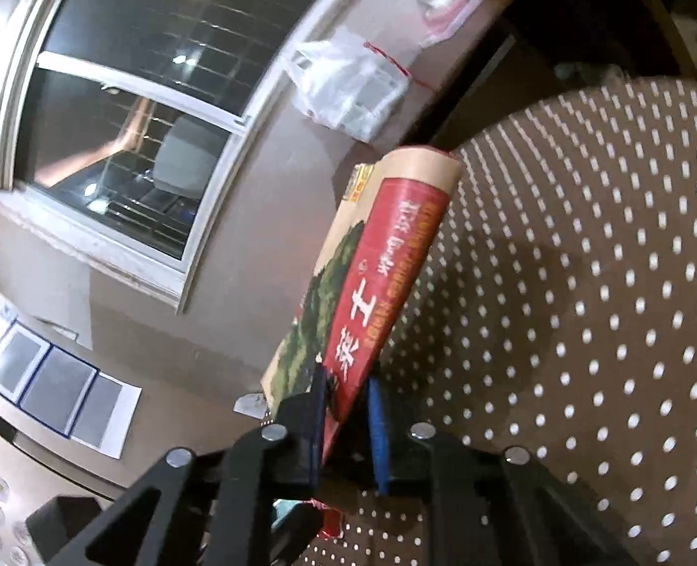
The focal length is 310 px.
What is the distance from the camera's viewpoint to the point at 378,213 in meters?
0.10

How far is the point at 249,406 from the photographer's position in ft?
4.11

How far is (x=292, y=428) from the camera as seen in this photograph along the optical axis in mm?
80

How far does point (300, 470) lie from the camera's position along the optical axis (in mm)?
65

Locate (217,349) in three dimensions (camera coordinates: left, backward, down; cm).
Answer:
(63.1, -137.1, 31.5)

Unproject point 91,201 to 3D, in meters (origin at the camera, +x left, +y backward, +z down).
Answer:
(1.183, -1.029, -0.392)

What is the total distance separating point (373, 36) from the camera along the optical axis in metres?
0.71

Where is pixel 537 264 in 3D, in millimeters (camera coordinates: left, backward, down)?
(-85, -120, -9)

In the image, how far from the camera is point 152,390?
2.892ft

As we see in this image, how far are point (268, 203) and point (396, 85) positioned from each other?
57.3 centimetres

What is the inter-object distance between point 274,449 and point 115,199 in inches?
58.69

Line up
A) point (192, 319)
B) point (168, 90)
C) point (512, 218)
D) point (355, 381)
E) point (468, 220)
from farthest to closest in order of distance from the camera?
point (192, 319)
point (168, 90)
point (468, 220)
point (512, 218)
point (355, 381)

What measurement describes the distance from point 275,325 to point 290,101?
0.90 metres

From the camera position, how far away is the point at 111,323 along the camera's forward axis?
1221 millimetres

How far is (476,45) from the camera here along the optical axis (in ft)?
1.38

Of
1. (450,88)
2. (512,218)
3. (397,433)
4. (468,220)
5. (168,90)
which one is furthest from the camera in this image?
(168,90)

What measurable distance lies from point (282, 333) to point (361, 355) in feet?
4.24

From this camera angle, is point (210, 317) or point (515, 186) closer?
point (515, 186)

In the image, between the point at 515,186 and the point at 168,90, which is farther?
the point at 168,90

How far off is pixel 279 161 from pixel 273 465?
98.5cm

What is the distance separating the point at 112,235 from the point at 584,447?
1566 mm

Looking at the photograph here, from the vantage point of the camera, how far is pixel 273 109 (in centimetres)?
82.8

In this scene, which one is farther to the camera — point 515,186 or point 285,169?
point 285,169
